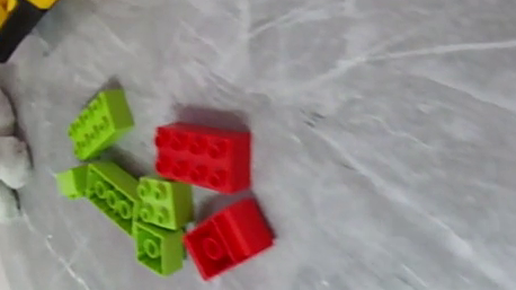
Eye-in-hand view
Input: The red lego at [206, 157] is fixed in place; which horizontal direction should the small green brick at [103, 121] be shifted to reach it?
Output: Right
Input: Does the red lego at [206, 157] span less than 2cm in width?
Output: Nope
